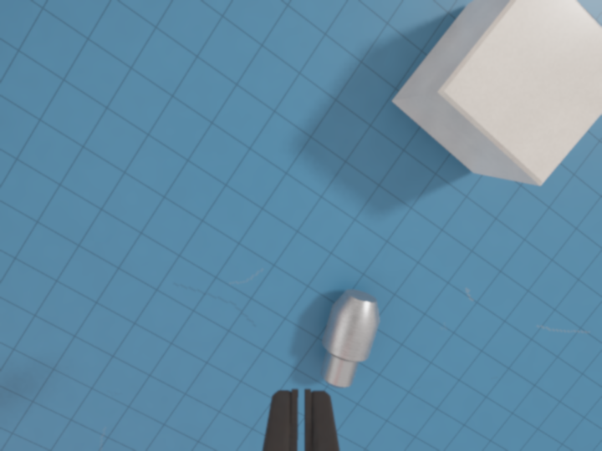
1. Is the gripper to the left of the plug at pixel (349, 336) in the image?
Yes
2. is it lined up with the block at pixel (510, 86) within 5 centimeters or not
No
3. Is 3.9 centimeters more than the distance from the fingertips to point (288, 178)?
No
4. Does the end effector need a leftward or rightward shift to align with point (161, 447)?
Left
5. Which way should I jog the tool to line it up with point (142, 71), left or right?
Left
